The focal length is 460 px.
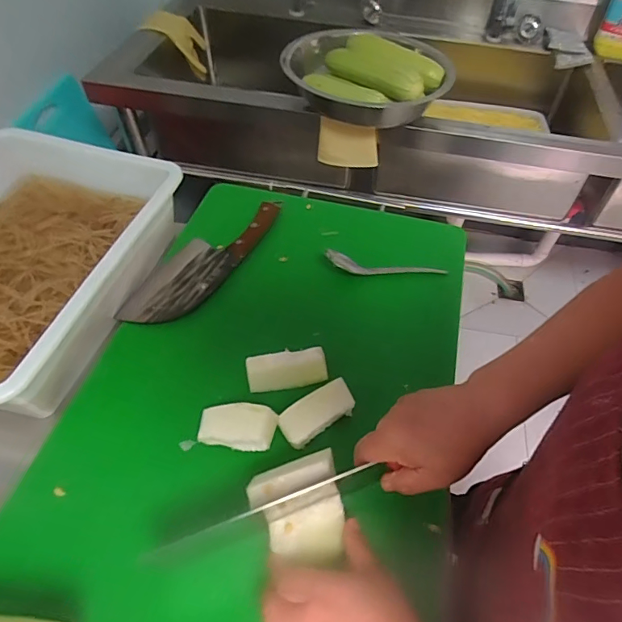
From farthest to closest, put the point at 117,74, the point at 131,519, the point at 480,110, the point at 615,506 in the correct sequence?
the point at 480,110 → the point at 117,74 → the point at 131,519 → the point at 615,506

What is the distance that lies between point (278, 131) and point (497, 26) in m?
0.745

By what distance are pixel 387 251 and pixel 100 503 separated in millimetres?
455

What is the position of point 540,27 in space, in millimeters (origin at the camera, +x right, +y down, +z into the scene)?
(649, -805, 1183)

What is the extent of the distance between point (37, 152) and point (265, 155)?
589mm

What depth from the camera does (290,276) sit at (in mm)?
641

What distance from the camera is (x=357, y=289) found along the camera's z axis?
0.631 metres

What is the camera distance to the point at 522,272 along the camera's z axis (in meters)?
1.787

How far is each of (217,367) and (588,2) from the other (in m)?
1.396

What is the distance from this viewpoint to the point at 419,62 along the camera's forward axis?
86.7 cm

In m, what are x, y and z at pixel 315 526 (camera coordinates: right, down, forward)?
(0.006, 0.188, 0.415)

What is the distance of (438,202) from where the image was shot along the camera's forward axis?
3.704 feet

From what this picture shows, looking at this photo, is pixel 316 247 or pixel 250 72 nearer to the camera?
pixel 316 247

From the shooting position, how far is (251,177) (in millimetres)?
1222

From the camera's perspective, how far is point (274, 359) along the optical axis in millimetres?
523

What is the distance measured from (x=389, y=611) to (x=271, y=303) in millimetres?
370

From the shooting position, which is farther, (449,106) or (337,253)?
(449,106)

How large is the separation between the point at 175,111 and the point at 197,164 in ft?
0.629

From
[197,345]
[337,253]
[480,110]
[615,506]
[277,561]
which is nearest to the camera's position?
[615,506]

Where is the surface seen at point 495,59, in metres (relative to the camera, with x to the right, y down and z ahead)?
(0.536, -0.731, 1.232)

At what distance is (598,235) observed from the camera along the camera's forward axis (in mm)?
1096

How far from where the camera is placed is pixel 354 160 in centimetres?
96.0

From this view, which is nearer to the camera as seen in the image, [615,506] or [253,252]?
[615,506]
